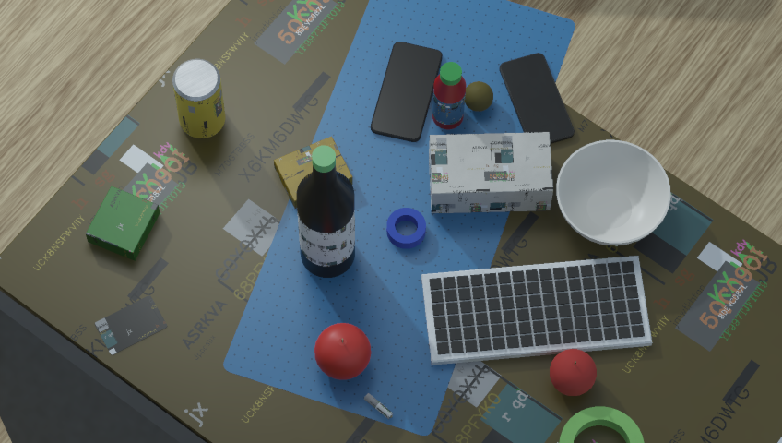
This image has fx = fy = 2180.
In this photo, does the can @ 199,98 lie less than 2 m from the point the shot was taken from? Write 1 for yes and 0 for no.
0
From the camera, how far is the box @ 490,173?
3.00 m
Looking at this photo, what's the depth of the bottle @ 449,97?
3.01 m
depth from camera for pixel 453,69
2.99 m
